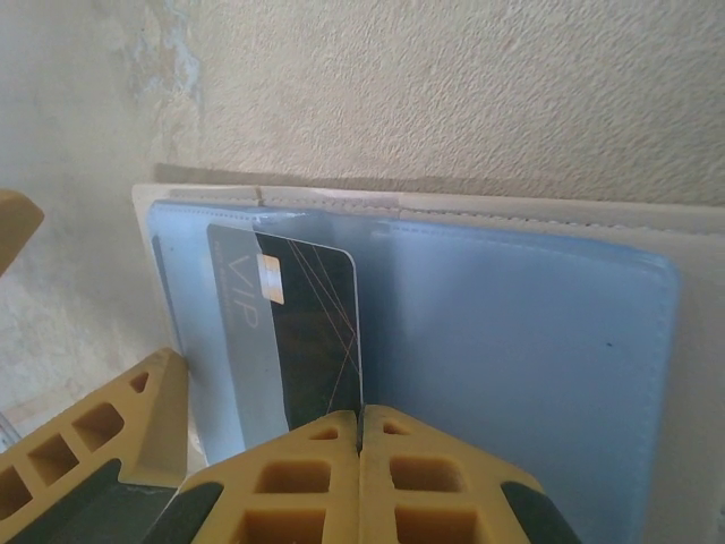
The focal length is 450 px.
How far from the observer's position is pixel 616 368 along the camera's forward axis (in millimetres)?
68

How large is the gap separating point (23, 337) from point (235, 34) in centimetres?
35.9

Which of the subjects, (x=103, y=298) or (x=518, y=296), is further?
(x=103, y=298)

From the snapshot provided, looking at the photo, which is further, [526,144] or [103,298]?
[103,298]

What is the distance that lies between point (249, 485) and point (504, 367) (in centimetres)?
4.7

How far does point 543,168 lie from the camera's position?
7.1cm

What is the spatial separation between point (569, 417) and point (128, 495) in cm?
10.6

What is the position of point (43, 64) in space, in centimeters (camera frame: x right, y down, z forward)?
(-13.2, -8.5, 18.4)

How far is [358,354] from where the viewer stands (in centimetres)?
9.6

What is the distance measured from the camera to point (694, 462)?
0.224ft

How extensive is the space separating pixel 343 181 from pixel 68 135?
0.507 ft

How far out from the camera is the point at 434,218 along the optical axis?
85mm

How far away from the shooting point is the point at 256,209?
0.356ft

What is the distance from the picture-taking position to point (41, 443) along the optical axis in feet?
0.362

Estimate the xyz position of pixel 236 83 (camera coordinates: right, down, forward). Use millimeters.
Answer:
(-31, -47, 112)

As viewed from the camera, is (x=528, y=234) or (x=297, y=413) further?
(x=297, y=413)

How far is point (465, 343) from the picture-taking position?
3.28 inches
